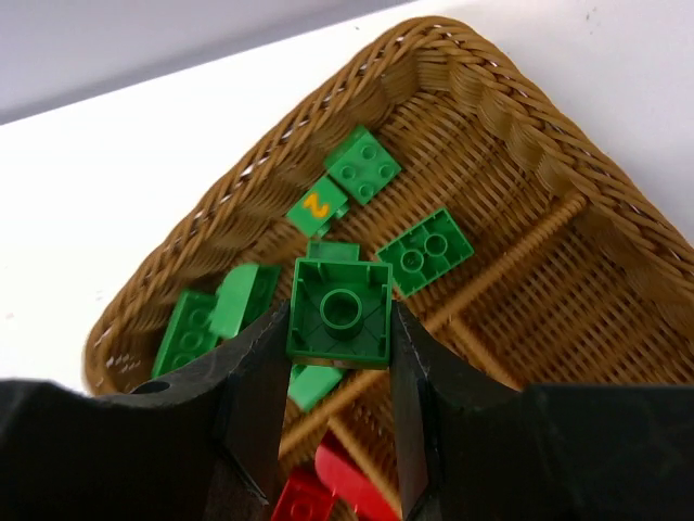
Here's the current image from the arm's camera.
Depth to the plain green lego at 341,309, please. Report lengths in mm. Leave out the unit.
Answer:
148
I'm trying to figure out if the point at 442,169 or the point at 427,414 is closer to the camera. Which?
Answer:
point at 427,414
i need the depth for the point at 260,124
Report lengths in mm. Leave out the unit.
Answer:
283
